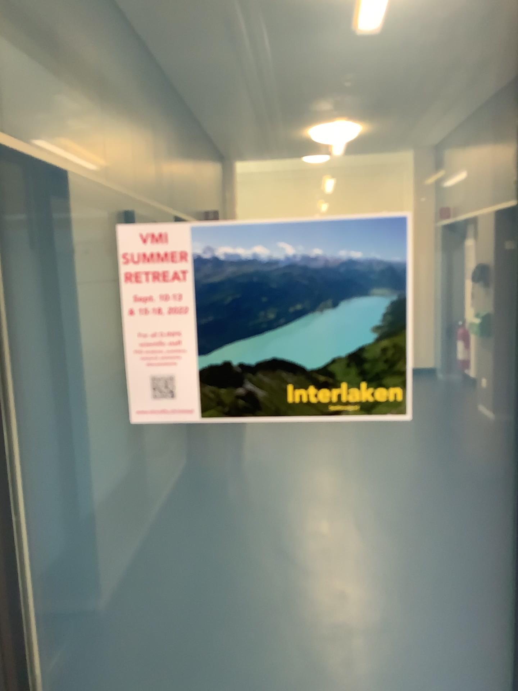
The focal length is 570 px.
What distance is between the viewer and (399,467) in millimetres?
4477

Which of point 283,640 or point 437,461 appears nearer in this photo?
point 283,640

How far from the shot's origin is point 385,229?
82 centimetres

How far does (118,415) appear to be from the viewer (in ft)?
10.0

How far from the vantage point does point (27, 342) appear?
8.68 feet

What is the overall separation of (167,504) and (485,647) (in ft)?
7.23

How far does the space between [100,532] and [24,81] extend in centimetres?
201

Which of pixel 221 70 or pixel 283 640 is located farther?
pixel 221 70

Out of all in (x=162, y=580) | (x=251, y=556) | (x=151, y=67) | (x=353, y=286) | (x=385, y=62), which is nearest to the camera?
(x=353, y=286)

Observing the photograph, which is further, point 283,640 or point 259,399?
point 283,640

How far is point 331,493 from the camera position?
4.03 metres

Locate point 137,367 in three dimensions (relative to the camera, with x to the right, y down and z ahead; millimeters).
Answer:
(-181, 44, 858)

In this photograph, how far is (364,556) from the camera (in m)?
3.18

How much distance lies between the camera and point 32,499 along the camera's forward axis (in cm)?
274

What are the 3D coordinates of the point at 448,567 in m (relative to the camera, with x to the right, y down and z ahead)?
(1.01, 1.22, 3.05)

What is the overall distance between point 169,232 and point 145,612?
2428 mm

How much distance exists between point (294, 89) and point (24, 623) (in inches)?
188

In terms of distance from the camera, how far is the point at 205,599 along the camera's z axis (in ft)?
9.25

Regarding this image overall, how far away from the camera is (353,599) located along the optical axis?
2.78 meters

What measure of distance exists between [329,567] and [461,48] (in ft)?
11.8

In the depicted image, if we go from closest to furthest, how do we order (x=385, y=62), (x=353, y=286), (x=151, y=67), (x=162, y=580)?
(x=353, y=286), (x=162, y=580), (x=151, y=67), (x=385, y=62)

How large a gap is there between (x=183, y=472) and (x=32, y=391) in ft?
6.68

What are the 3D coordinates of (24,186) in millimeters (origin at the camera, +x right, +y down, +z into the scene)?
(-1030, -669, 2516)
